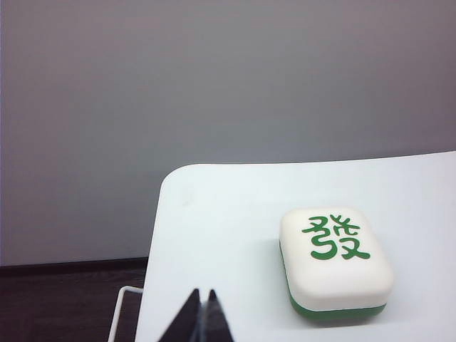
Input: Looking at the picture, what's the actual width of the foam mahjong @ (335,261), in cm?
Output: Approximately 8.4 cm.
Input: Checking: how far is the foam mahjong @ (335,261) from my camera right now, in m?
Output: Approximately 0.264 m.
